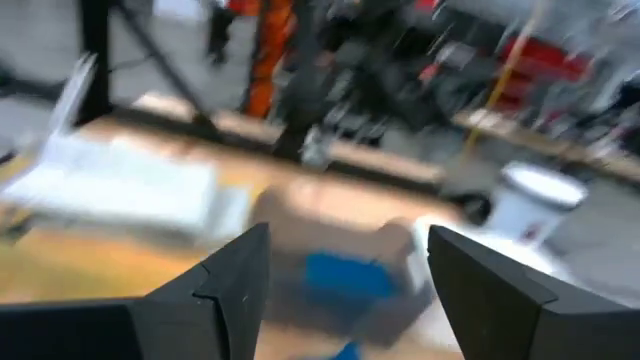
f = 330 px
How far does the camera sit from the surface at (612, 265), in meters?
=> 2.55 meters
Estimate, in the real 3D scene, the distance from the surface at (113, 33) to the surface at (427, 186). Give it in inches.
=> 26 inches
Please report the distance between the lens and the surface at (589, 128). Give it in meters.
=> 2.81 meters
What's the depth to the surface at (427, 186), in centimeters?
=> 70 centimeters
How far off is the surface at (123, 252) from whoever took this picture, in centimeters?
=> 30 centimeters
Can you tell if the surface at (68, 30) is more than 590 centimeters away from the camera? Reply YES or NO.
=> NO
